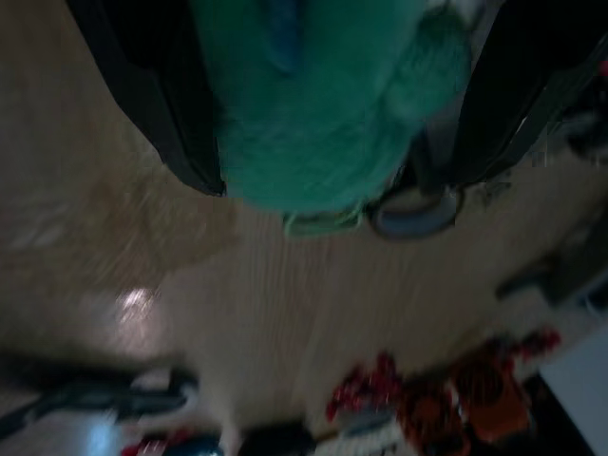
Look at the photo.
Operator: How far is the teal plush at [318, 104] from me, looking through this camera?
Robot: 8.7 centimetres.
Operator: Could you estimate how far pixel [100, 266] is from the camera?
Robot: 20.3 centimetres.
Operator: distance from the teal plush at [318, 104] to pixel [215, 72]?
Robot: 2.5 centimetres.
Operator: How far away from the viewer does pixel [230, 146] sit?
Robot: 10.0 centimetres.
